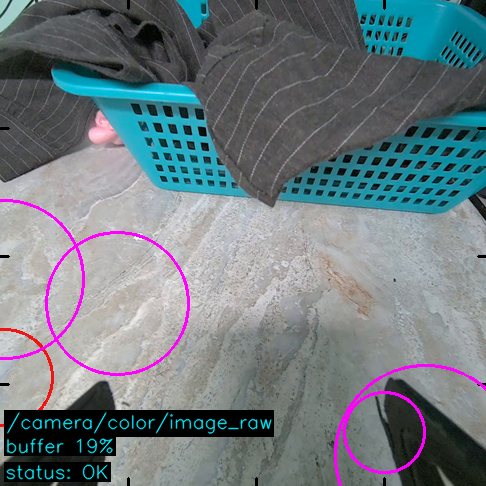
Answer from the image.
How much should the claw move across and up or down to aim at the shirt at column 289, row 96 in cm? right 2.6, then up 8.6
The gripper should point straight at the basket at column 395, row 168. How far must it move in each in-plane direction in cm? right 11.3, then up 4.0
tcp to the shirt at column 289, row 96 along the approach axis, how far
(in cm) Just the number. 10.5
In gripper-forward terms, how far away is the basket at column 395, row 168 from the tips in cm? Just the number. 14.1
